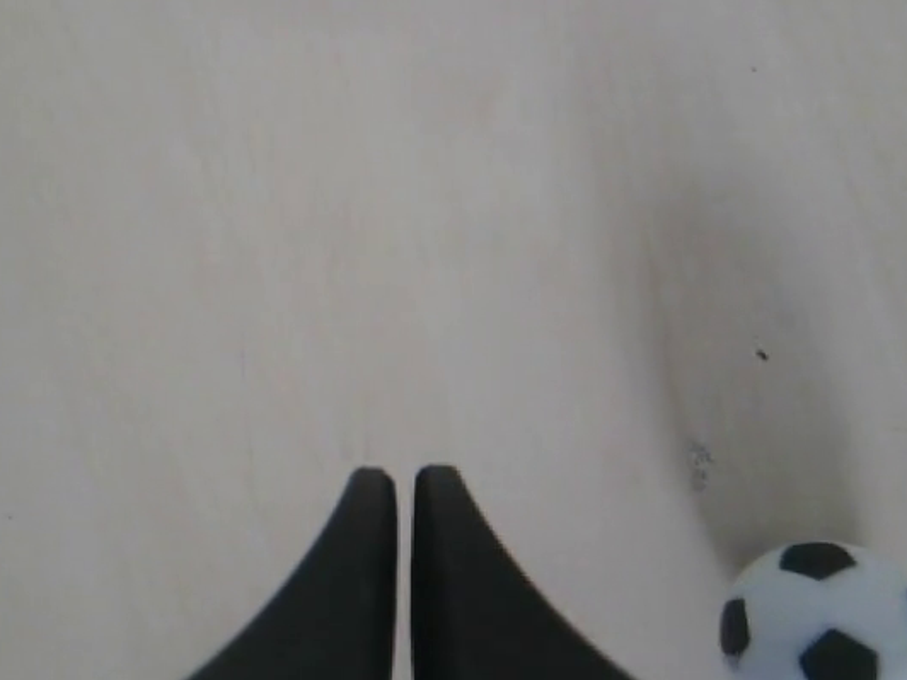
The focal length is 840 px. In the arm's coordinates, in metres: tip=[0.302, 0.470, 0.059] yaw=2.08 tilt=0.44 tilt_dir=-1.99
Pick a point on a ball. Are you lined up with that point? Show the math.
Ball: pixel (837, 650)
Spot straight below the gripper: (468, 460)
Offset right in the image ~ 0.060 m
Offset up in the image ~ -0.016 m
Image right, in the arm's axes = (cos(yaw), sin(yaw)) = (cos(2.08), sin(2.08)) = (-0.487, 0.873)
Image up, in the arm's axes = (-sin(yaw), cos(yaw)) = (-0.873, -0.487)
Move = offset right * image right + offset up * image up = 0.060 * (-0.487, 0.873) + (-0.016) * (-0.873, -0.487) = (-0.015, 0.060) m
Target = tip + move = (0.302, 0.470) + (-0.015, 0.060) = (0.287, 0.530) m
Length of the move = sqrt((-0.015)**2 + 0.060**2) = 0.062 m
Lined up (within 0.02 m)? 0.062 >= 0.02, so no
